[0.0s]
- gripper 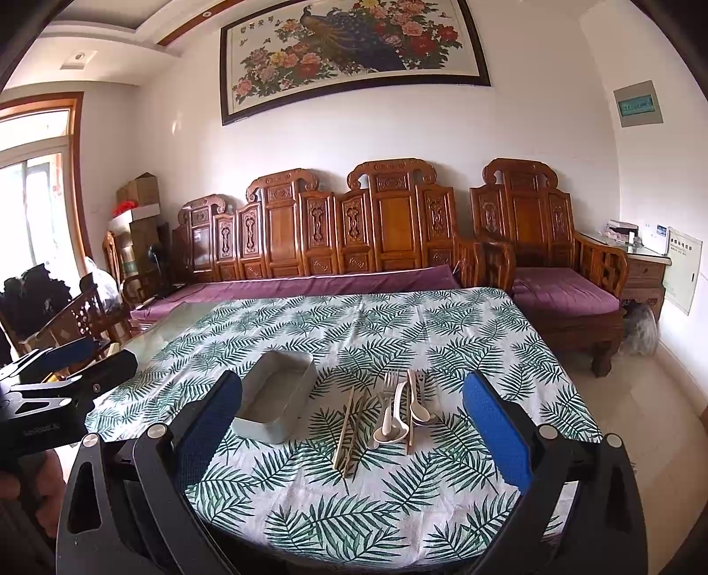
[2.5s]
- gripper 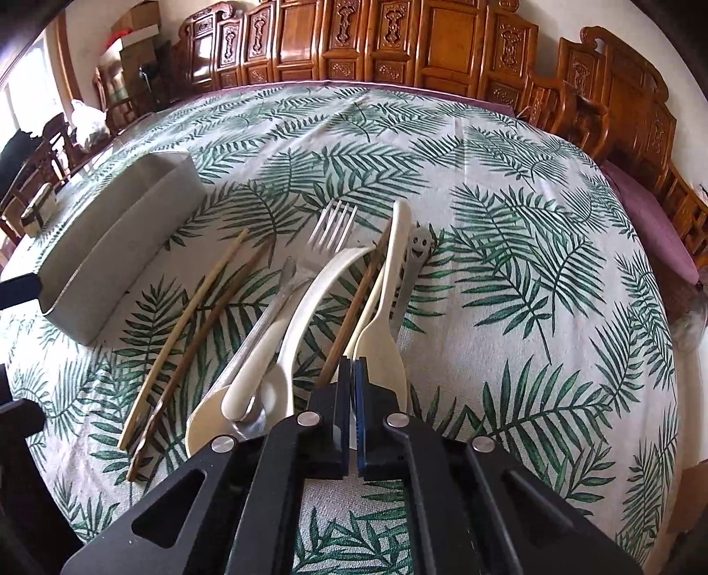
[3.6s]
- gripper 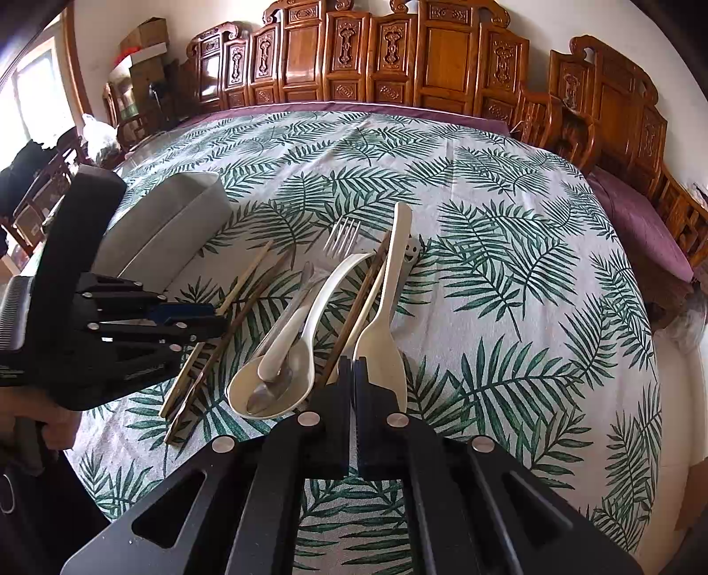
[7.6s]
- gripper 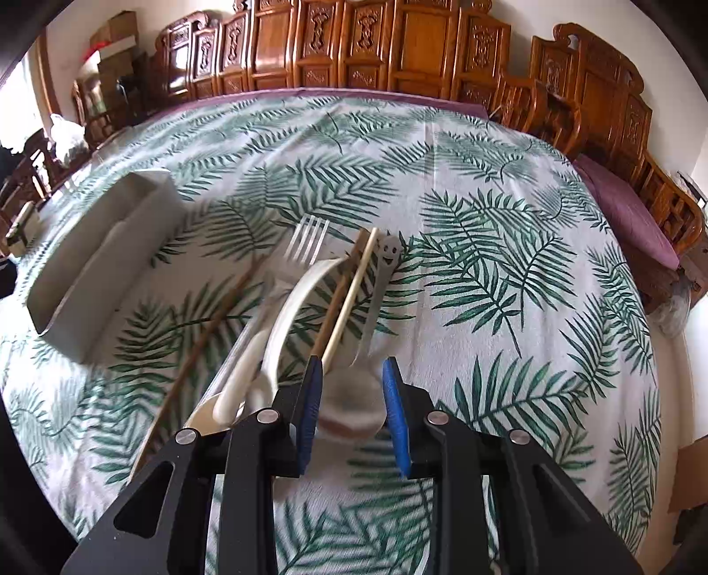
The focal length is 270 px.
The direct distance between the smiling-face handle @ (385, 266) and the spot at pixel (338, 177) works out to 0.136 m.
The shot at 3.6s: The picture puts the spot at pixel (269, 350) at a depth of 0.178 m.
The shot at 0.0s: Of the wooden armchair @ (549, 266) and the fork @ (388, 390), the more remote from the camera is the wooden armchair.
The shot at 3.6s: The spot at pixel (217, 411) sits 0.164 m from the camera.
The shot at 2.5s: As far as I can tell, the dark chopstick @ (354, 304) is 0.165 m from the camera.
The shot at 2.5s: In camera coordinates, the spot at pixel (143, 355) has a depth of 0.148 m.
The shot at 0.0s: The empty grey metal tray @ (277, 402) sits 0.492 m from the camera.
